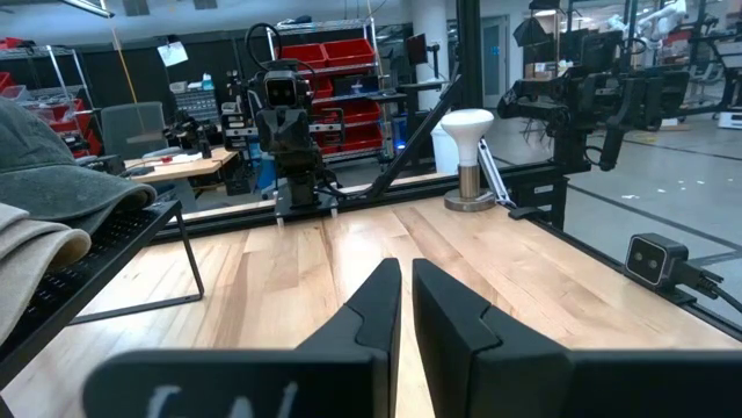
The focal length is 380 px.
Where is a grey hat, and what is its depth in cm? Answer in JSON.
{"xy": [67, 193], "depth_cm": 34.2}
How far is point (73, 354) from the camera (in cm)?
41.7
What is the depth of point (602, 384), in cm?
3.5
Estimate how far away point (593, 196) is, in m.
3.088
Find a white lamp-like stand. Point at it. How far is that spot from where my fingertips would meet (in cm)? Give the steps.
Where the fingertips would meet: at (409, 278), depth ≈ 11.0 cm
White lamp-like stand: at (465, 123), depth ≈ 64.2 cm
Forward = object depth - fingertip depth = 64.2 - 11.0 = 53.2 cm
Right of the fingertips ≈ 14.6 cm
Down from the fingertips ≈ -17.2 cm
Distance = sqrt(forward^2 + right^2 + down^2) = sqrt(53.2^2 + 14.6^2 + (-17.2)^2) = 57.8 cm
